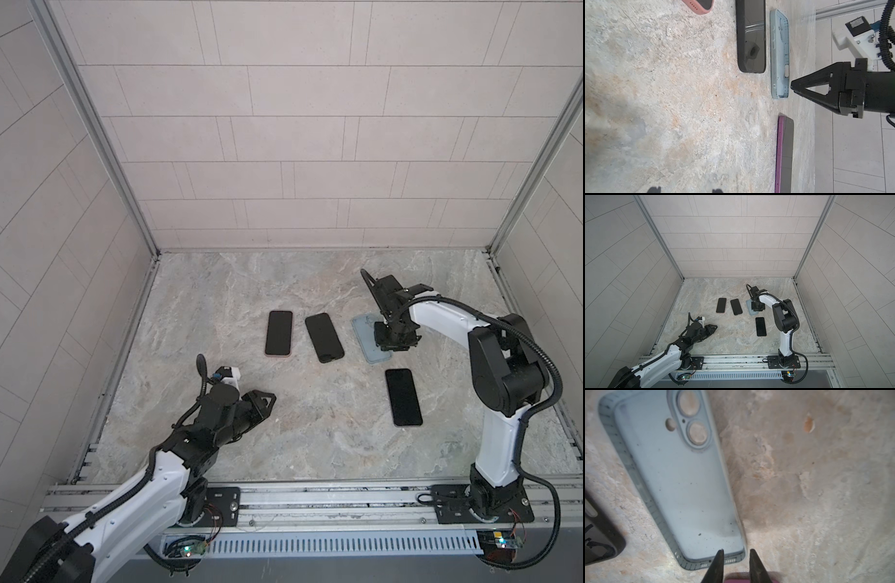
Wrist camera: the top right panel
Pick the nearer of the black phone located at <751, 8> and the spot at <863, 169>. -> The black phone located at <751, 8>.
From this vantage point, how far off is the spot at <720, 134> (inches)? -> Around 8.2 inches.
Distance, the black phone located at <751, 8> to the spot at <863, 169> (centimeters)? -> Around 67.6 centimeters.
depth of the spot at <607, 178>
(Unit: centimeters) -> Around 9.7 centimeters.
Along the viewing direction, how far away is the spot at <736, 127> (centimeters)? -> Around 23.9 centimeters.
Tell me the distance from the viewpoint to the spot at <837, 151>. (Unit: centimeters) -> Around 77.3 centimeters.
